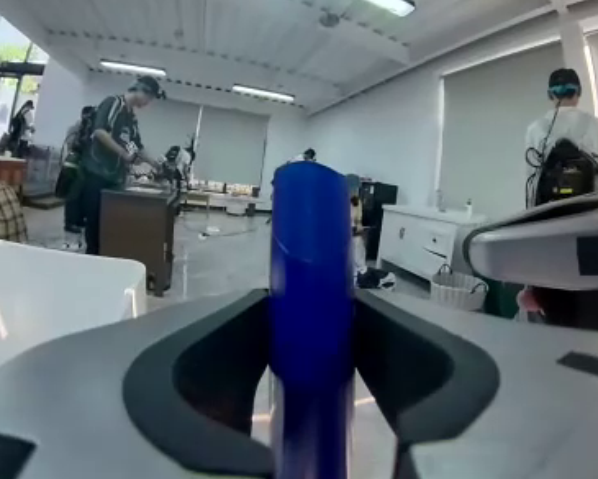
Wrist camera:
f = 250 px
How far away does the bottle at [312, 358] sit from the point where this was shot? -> 0.08 m
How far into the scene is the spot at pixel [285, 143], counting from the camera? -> 5.08 m
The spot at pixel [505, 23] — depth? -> 1.32 m
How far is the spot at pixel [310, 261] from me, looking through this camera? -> 0.08 m
